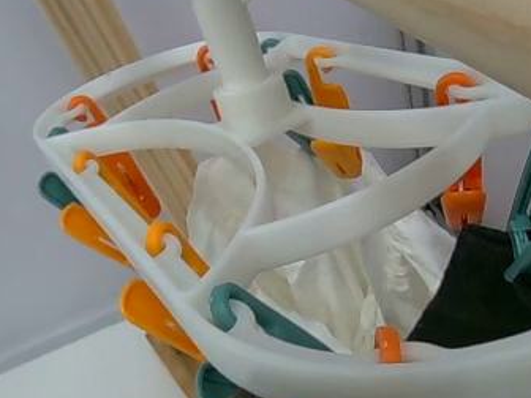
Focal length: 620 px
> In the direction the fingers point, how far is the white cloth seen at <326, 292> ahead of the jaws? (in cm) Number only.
16.1
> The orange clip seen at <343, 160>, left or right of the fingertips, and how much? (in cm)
right: 0.2
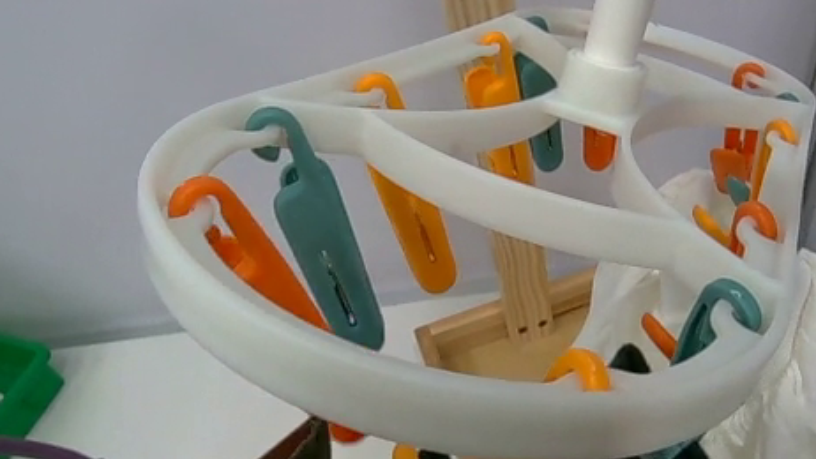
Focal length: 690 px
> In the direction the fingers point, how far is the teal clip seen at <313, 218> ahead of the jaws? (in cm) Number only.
5.2
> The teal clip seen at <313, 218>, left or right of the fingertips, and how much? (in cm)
left: 3.0
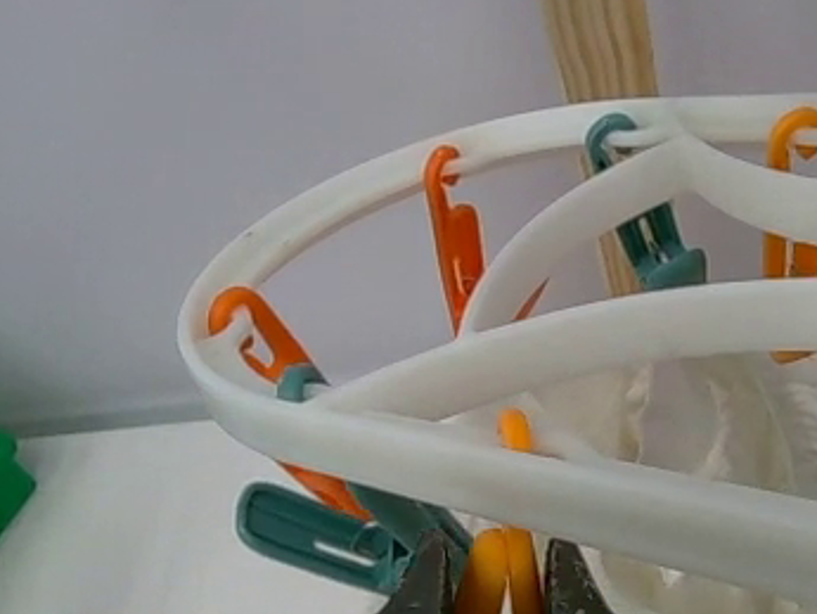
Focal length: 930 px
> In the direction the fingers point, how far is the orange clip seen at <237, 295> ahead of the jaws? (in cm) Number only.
5.5
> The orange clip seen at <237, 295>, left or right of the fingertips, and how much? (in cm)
left: 5.3
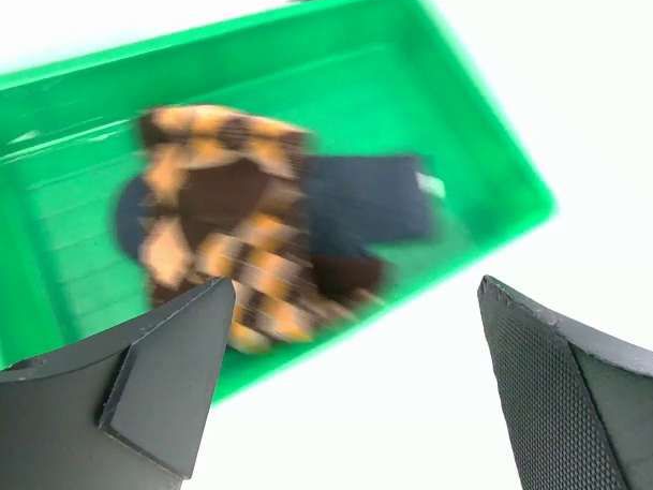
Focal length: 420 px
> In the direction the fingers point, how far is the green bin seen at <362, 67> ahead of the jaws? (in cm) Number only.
29.4
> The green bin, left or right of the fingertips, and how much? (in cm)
right: 1.0
